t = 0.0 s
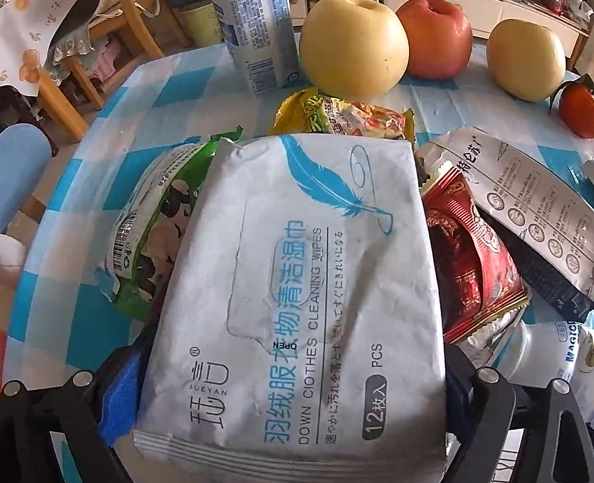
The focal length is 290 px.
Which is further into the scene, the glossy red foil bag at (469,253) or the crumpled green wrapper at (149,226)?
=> the crumpled green wrapper
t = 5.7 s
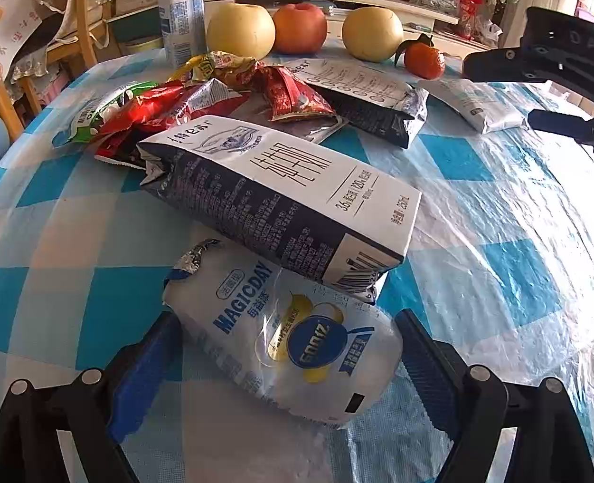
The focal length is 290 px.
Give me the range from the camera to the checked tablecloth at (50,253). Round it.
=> 13 cm
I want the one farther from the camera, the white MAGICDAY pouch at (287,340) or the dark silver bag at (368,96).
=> the dark silver bag
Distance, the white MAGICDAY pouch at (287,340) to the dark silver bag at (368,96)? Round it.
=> 18 cm
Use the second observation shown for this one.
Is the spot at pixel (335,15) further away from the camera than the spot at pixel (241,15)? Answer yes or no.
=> yes
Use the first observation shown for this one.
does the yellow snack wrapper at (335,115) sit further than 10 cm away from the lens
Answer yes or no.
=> yes
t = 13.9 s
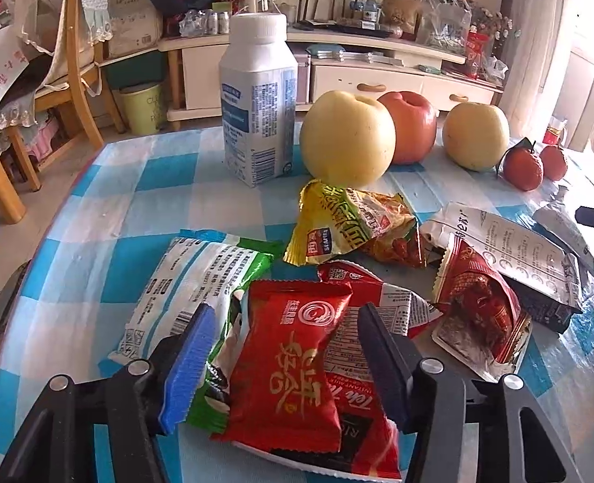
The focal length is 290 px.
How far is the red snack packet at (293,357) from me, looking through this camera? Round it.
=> 11 cm
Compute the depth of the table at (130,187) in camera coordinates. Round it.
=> 23 cm
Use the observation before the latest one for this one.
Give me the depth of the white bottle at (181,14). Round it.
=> 23 cm
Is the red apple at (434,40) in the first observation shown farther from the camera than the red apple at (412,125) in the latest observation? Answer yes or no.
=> no
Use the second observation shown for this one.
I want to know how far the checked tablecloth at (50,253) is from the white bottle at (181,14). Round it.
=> 28 cm
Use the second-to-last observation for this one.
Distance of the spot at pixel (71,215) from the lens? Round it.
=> 15 cm
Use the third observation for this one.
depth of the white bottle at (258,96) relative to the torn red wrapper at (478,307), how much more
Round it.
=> 5 cm
